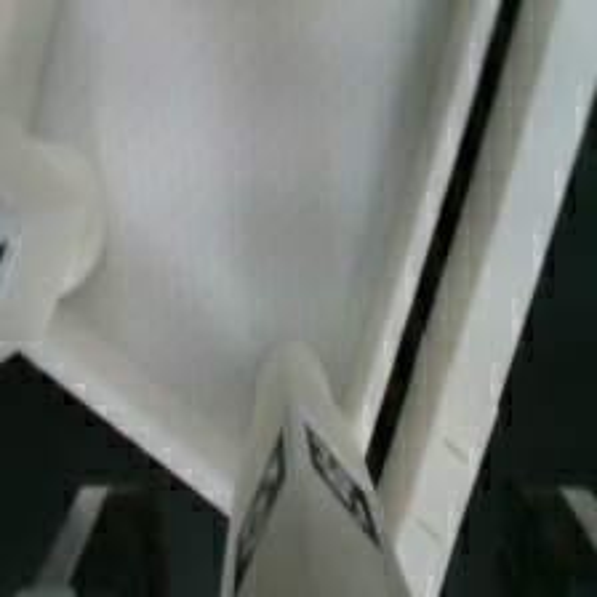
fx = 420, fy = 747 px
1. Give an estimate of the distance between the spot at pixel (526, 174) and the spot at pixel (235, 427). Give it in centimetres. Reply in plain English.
The distance is about 12.6 cm.
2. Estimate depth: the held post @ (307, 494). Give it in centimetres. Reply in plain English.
8.8 cm.
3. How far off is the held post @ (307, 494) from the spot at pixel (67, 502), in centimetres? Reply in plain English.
Roughly 14.3 cm.
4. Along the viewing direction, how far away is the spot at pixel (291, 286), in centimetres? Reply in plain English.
17.8 cm, roughly.
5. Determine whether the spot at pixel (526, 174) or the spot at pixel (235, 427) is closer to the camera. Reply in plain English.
That's the spot at pixel (526, 174).
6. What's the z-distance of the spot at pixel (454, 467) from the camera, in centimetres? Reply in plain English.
About 15.9 cm from the camera.
